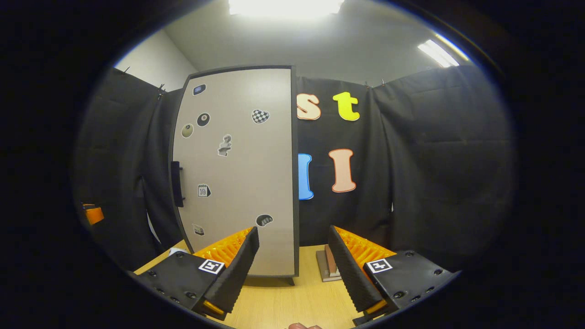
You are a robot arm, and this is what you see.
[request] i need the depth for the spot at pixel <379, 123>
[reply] 0.819 metres
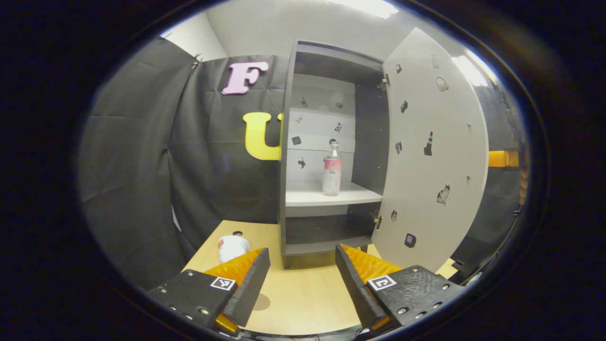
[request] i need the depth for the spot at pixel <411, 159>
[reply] 0.360 metres
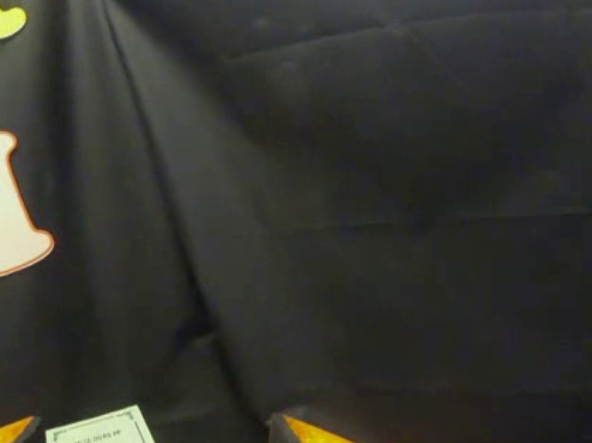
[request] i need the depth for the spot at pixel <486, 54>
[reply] 0.648 metres
